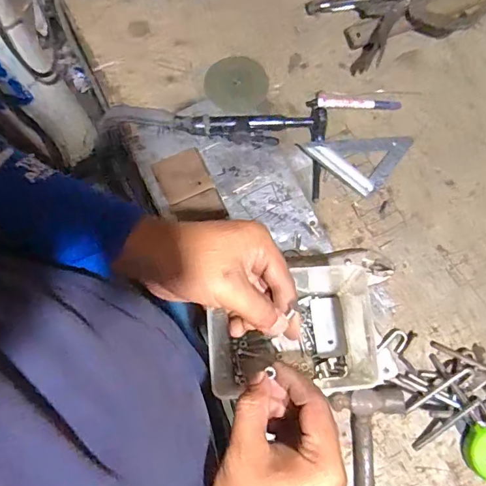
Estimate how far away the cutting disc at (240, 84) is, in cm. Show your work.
Edge pixels: (203, 84), (269, 84)
True size ≈ 9.9 cm
Size in pixels = 269 - 203 = 66 px
Focal length ≈ 450 px
Depth = focal length × true size / size in pixels = 450 × 9.9 / 66 = 67.5 cm
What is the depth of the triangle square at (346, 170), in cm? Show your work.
Edge pixels: (298, 147), (412, 142)
True size ≈ 16.3 cm
Size in pixels = √((412 - 298)² + (147 - 142)²) = 114 px
Depth = focal length × true size / size in pixels = 450 × 16.3 / 114 = 64.3 cm
